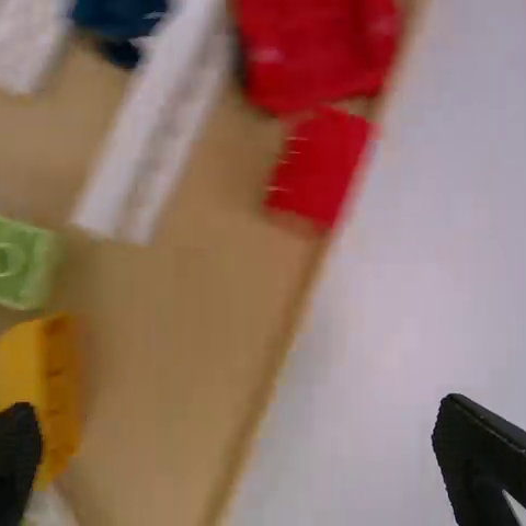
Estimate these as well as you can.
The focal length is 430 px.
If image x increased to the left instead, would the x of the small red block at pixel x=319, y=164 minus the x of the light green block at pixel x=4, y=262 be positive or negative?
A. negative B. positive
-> A.
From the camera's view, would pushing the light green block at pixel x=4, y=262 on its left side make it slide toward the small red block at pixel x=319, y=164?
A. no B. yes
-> B.
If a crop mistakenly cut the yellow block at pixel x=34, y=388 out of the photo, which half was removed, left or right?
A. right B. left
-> B.
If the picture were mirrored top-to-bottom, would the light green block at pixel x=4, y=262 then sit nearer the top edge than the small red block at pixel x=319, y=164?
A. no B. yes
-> B.
